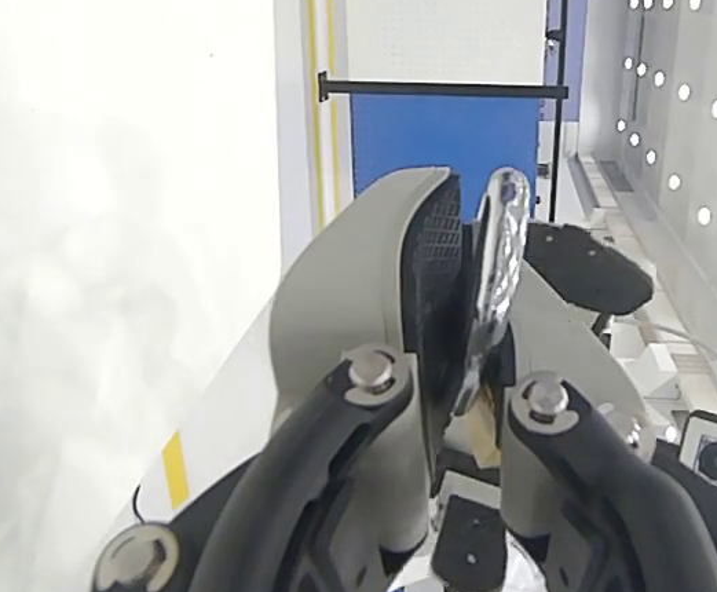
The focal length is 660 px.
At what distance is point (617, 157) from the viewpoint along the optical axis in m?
10.95

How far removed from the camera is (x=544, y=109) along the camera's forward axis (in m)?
3.04

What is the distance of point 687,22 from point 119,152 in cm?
1184.3

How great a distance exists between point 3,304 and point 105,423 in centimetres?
13.6

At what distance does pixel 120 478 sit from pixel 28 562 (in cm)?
9.4

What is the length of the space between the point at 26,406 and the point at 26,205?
0.10 metres

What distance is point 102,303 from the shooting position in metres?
0.43

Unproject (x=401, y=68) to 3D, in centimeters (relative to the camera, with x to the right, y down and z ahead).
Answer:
(19.7, -108.6, 308.5)

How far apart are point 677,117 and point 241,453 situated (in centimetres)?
1020.0

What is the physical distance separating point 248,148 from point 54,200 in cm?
29.4

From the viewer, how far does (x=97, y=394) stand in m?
0.45

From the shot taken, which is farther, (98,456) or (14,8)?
(98,456)

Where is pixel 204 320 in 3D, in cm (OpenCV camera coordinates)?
(-13.0, 2.0, 59.8)

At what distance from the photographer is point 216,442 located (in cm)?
246.6

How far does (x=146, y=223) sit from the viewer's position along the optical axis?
0.48 metres

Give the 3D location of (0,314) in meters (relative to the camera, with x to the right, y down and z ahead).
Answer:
(-0.171, 0.008, 0.349)

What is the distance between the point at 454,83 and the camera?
305.0 cm

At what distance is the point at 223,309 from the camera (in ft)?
2.10

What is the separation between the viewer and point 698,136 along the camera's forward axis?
33.307 feet
